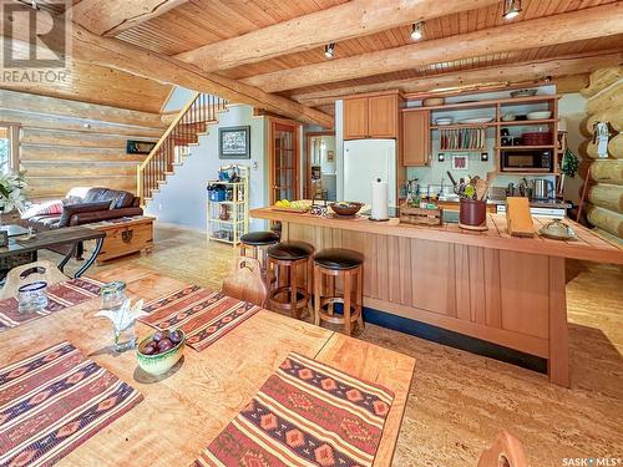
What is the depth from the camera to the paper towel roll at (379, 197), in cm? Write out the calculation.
Edge pixels: (379, 178), (379, 220)
Physical size across the line of sight ~ 33.7 cm
Size in the image = 220 - 178 = 42 px
Focal length ~ 310 px
Distance = focal length * physical size / size in the image = 310 * 33.7 / 42 = 248.7 cm
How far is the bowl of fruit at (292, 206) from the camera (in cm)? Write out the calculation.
Edge pixels: (273, 206), (311, 206)
Physical size across the line of sight ~ 37.2 cm
Size in the image = 311 - 273 = 38 px
Distance = focal length * physical size / size in the image = 310 * 37.2 / 38 = 303.5 cm
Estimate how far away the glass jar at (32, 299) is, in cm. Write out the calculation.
Edge pixels: (32, 281), (32, 313)
Physical size across the line of sight ~ 14.2 cm
Size in the image = 313 - 281 = 32 px
Distance = focal length * physical size / size in the image = 310 * 14.2 / 32 = 137.6 cm
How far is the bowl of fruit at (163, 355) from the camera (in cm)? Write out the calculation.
Edge pixels: (136, 352), (183, 352)
Physical size across the line of sight ~ 14.9 cm
Size in the image = 183 - 136 = 47 px
Distance = focal length * physical size / size in the image = 310 * 14.9 / 47 = 98.3 cm
